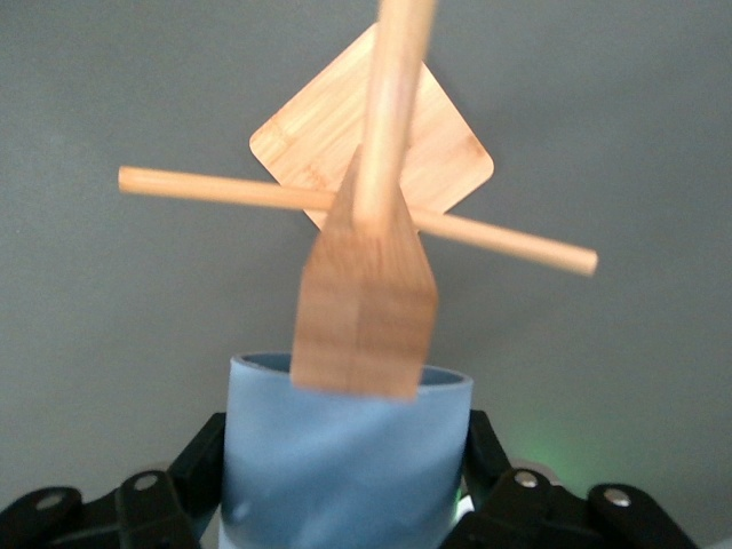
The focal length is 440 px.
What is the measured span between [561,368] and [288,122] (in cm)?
37.8

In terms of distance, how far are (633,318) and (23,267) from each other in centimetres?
62.3

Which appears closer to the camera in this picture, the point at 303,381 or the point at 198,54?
the point at 303,381

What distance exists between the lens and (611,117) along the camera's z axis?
393 millimetres

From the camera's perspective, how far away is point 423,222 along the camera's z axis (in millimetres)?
405

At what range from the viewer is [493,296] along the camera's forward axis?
45.1 centimetres

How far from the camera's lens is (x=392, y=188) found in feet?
0.32

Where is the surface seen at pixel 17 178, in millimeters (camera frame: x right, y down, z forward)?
(-325, -90, 406)

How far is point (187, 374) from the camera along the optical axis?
479 millimetres

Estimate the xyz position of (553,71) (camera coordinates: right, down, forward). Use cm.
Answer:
(15.9, -17.7, 37.9)

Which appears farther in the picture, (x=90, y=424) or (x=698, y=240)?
(x=90, y=424)

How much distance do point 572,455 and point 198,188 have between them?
1.696ft

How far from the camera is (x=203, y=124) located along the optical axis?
0.39 metres

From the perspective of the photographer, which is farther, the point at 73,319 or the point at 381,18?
the point at 73,319

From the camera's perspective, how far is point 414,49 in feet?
0.26

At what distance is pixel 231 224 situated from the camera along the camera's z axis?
1.387ft

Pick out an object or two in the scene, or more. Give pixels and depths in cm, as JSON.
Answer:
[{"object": "cup", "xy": [343, 459], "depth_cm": 11.0}]

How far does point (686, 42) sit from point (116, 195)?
52.3 cm
